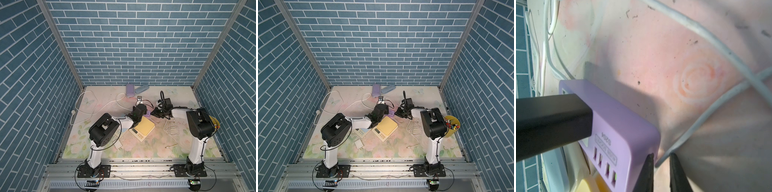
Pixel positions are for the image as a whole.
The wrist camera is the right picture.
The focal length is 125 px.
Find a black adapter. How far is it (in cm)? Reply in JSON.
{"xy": [546, 124], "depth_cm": 8.4}
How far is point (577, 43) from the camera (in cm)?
20.1
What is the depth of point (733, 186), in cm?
7.3
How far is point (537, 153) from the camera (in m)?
0.085
